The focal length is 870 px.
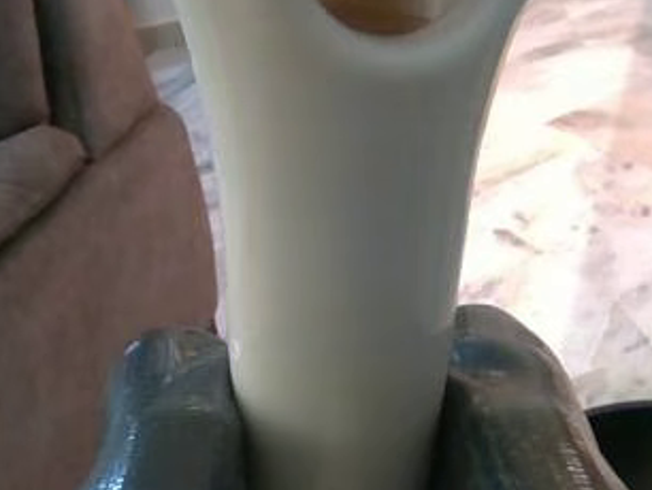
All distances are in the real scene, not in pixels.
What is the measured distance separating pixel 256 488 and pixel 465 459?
2.2 cm

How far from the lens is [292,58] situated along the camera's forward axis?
6.2cm

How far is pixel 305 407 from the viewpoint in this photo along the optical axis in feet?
0.248

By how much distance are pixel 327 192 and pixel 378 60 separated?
10 mm

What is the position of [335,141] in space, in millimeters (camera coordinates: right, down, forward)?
(1, -7, 64)

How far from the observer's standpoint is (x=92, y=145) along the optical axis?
1138 millimetres

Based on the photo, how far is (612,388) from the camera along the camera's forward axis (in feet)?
3.998

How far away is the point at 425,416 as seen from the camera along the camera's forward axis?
0.079 metres

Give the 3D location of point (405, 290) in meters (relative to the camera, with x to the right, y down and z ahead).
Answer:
(0.006, 0.004, 0.071)

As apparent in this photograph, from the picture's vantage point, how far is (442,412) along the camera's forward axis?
8.1cm

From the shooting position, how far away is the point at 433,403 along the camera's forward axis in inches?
3.13

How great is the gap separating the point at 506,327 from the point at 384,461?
0.036m

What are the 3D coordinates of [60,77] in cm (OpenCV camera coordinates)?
(-34.2, -21.4, 111.9)

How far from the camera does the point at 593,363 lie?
127.1 centimetres

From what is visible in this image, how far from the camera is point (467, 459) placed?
73 millimetres

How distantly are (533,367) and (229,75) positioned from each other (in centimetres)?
4.3
